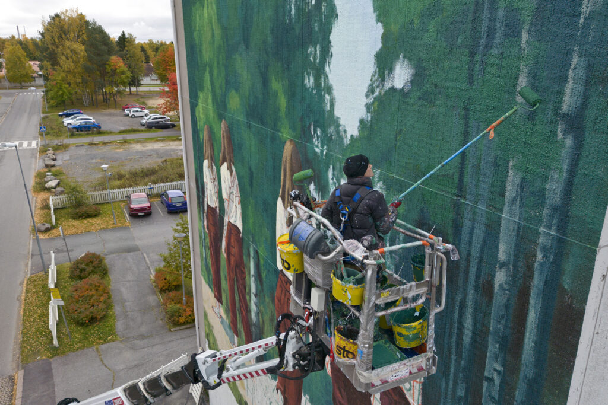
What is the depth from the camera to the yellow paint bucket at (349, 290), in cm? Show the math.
Edges: (333, 271), (362, 303)
Actual size across the line of sight ≈ 33.5 cm
Apparent size = √((362 - 333)² + (303 - 271)²) = 43 px
Focal length ≈ 470 px
Depth = focal length × actual size / apparent size = 470 × 33.5 / 43 = 366.2 cm
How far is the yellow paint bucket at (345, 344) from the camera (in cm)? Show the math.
Edges: (346, 324), (346, 358)
Actual size across the line of sight ≈ 28.5 cm
Apparent size = 358 - 324 = 34 px
Depth = focal length × actual size / apparent size = 470 × 28.5 / 34 = 394.0 cm
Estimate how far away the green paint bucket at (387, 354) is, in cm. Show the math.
Edges: (372, 357), (406, 357)
Actual size across the line of sight ≈ 30.5 cm
Apparent size = 406 - 372 = 34 px
Depth = focal length × actual size / apparent size = 470 × 30.5 / 34 = 421.6 cm
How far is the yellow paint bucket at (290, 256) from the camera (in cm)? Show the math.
Edges: (285, 233), (296, 273)
Actual size across the line of sight ≈ 40.8 cm
Apparent size = √((296 - 285)² + (273 - 233)²) = 41 px
Depth = focal length × actual size / apparent size = 470 × 40.8 / 41 = 467.7 cm
